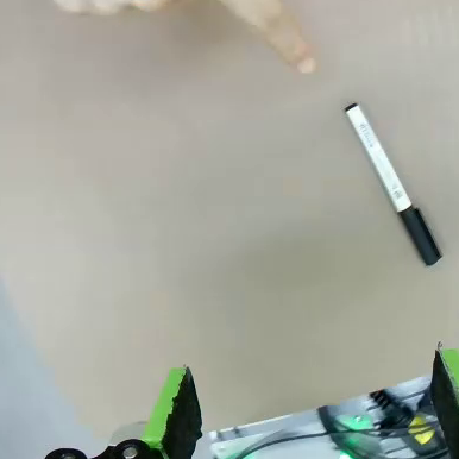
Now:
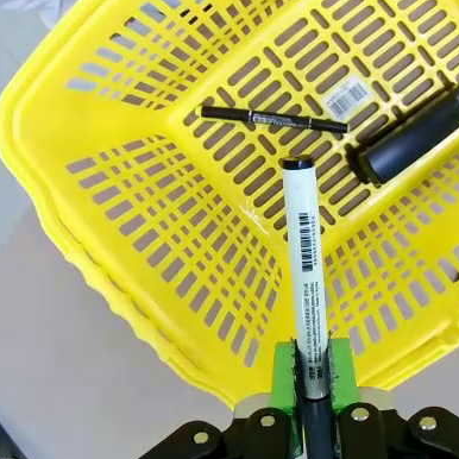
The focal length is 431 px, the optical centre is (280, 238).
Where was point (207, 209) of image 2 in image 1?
out of view
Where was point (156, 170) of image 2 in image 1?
out of view
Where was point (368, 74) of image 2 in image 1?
out of view
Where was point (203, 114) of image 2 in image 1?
out of view
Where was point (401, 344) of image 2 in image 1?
out of view
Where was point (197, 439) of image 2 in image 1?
on the gripper
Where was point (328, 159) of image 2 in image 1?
out of view
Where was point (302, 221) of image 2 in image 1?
moved
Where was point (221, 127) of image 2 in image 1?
out of view
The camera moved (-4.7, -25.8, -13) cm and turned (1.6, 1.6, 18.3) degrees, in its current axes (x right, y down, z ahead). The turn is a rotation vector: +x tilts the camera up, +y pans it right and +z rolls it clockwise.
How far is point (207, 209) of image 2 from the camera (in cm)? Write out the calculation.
Match in image 1: out of view, so can't triangulate
Estimated depth ≈ 33.3 cm
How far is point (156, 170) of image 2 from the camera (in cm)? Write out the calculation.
Match in image 1: out of view, so can't triangulate
Estimated depth ≈ 30.5 cm
